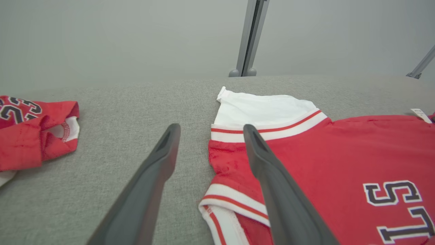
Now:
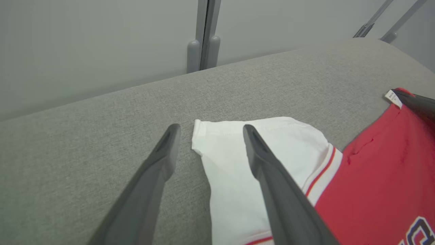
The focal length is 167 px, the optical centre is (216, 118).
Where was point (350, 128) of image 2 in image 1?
[353, 115]
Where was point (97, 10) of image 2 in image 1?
[174, 41]
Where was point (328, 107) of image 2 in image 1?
[334, 101]
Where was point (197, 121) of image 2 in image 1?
[225, 91]
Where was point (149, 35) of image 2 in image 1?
[203, 62]
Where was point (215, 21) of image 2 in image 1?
[253, 56]
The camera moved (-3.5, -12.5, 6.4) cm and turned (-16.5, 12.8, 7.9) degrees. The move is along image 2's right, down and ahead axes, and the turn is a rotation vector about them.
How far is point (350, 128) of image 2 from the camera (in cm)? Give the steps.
Match in image 1: (353, 115)
Lens distortion: small
Corrected for the turn = (353, 115) rotated by (16.5, -12.8, -7.9) degrees = (301, 54)
Disparity in y = 54 - 128 = -74 px
Pixels from centre = 54 - 118 = -64 px
Depth = (focal length * move down - pixels from centre * move ahead) / disparity = (167 * (-12.5) - (-64) * 6.4) / (-74) = (-2087.5 - (-409.6)) / (-74) = -1677.9 / (-74) = 22.7 cm
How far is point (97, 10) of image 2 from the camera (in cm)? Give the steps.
Match in image 1: (174, 41)
Lens distortion: too large to triangulate
Depth by eye ~ 32.6 cm
